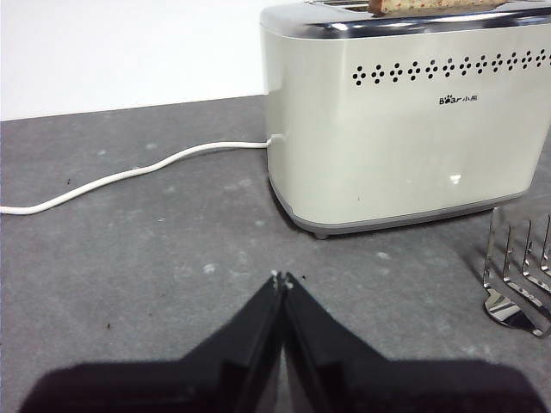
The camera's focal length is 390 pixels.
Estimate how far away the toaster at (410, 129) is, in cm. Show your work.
Physical span ≈ 16.7 cm
Opposite edges: (405, 18), (415, 222)
Span in pixels = sqrt((415 - 405)^2 + (222 - 18)^2) = 204 px
Distance = focal length * physical span / span in pixels = 390 * 16.7 / 204 = 31.9 cm
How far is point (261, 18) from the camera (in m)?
0.33
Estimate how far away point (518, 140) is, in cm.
32.7
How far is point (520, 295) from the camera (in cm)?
28.7
